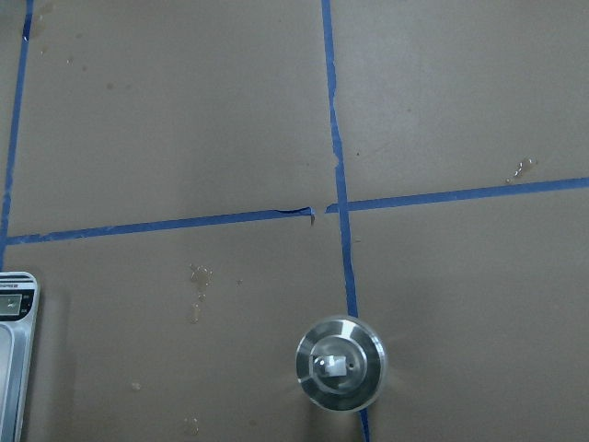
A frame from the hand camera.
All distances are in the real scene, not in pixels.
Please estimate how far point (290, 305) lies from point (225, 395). 10.5 centimeters
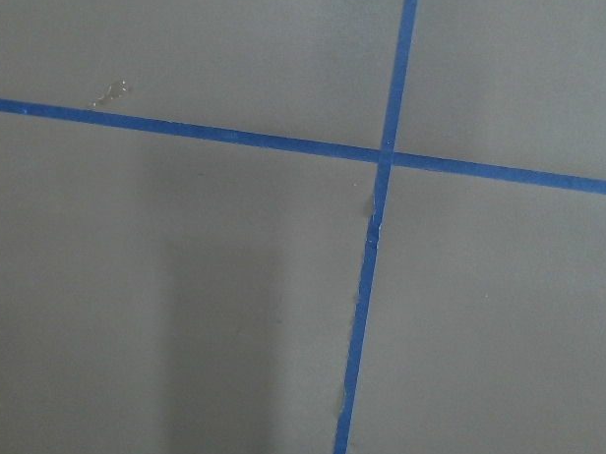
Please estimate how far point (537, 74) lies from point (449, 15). 8.0 centimeters
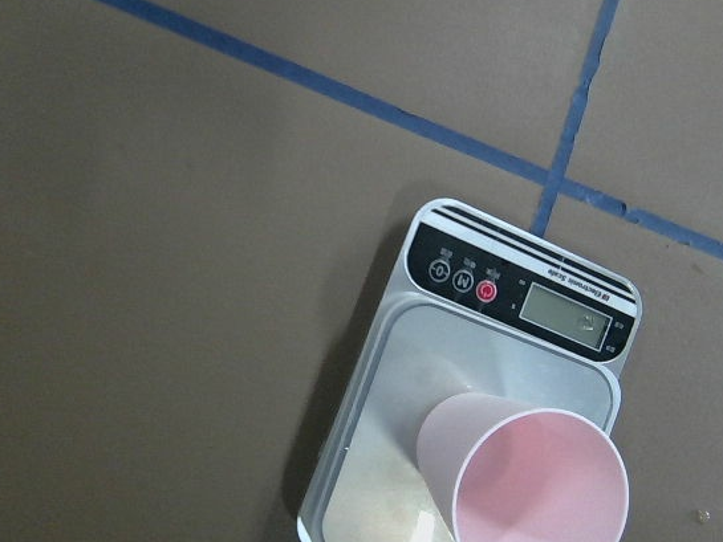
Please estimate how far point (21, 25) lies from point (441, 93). 22.2 centimeters
